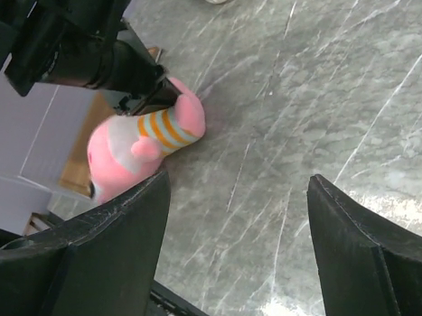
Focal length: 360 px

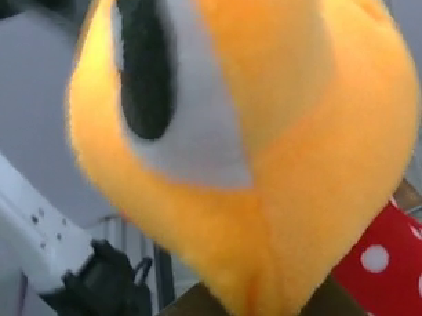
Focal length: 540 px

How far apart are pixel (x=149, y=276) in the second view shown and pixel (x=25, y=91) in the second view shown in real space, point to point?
About 31.1cm.
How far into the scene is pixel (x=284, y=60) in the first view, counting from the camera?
42.3cm from the camera.
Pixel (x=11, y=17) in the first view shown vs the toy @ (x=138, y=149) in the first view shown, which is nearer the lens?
I'd say pixel (x=11, y=17) in the first view shown.
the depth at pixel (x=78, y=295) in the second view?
It's about 56.6cm away.
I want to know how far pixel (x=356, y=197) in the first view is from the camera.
Approximately 30.1cm.
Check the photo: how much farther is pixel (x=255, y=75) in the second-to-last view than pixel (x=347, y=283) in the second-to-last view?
Just about 36.7cm.
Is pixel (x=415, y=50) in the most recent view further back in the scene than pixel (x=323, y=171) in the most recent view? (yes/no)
yes
